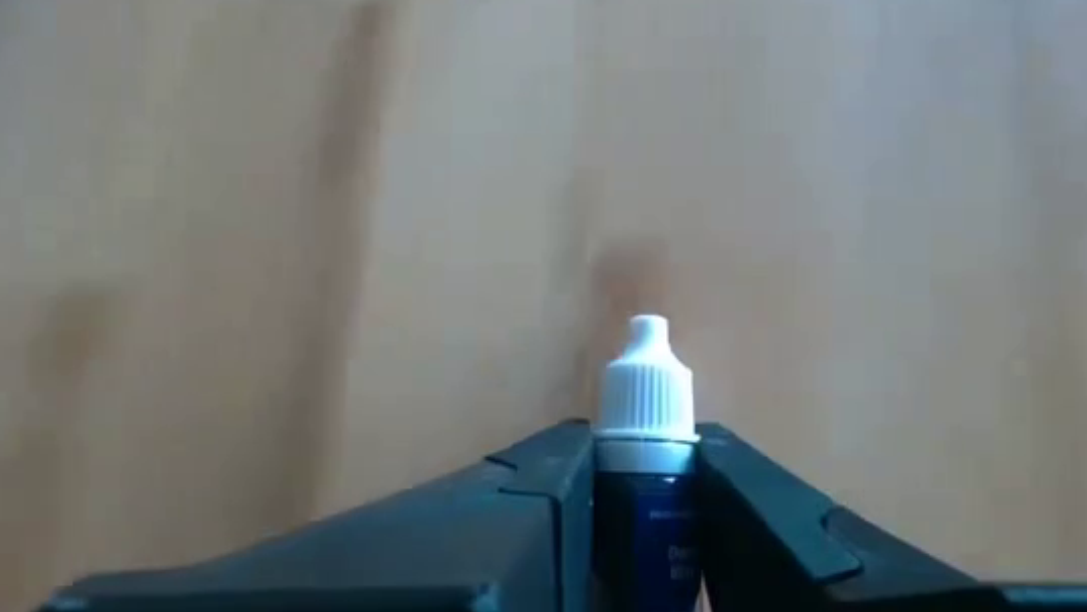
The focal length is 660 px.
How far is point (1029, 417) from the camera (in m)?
0.109
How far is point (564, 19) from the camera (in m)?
0.127
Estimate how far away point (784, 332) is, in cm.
11.3
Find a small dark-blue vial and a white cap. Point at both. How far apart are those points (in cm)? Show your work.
Small dark-blue vial: at (647, 548), depth ≈ 8.9 cm
White cap: at (647, 384), depth ≈ 9.4 cm
Offset across the image ≈ 2.2 cm
Depth offset = 9.4 - 8.9 = 0.5 cm
Distance = sqrt(offset across the image^2 + depth offset^2) = sqrt(2.2^2 + 0.5^2) = 2.3 cm
